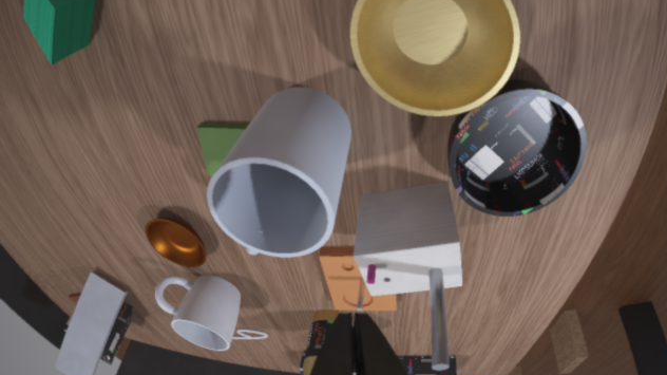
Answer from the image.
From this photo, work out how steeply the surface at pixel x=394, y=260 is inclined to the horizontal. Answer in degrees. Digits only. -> 0
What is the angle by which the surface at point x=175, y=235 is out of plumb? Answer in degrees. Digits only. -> 90
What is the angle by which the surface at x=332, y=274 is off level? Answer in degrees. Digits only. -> 0
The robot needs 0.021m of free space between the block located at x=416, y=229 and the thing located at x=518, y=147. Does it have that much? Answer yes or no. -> no
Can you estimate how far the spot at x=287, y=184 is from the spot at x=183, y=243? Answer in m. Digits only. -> 0.178
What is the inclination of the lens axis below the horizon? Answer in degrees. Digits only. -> 51
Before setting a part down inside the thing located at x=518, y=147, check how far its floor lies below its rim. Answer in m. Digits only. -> 0.027
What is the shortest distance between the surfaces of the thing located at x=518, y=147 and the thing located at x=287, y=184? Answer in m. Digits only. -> 0.064
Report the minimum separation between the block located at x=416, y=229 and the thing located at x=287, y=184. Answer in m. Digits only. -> 0.036
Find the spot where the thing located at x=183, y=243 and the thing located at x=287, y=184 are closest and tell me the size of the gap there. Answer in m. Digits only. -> 0.096
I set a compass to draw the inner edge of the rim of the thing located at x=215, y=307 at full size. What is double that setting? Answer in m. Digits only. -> 0.071
